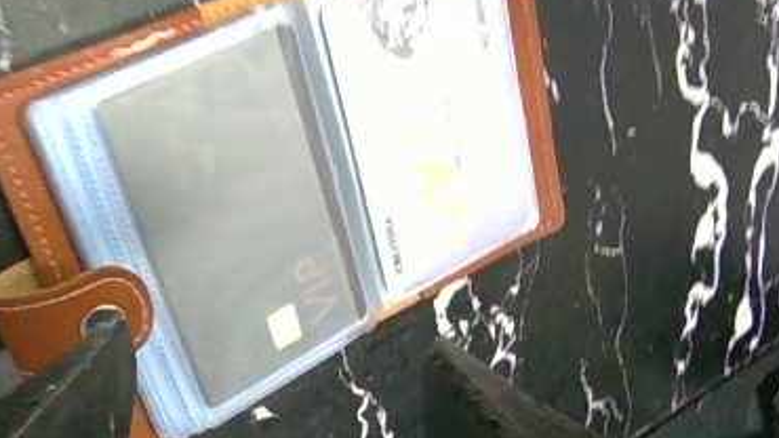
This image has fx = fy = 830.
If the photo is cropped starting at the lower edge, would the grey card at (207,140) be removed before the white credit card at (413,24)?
yes
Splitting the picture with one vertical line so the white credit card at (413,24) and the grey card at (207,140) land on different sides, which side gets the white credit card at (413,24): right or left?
right
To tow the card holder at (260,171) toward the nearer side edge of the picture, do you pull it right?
no
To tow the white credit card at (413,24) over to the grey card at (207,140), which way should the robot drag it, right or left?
left
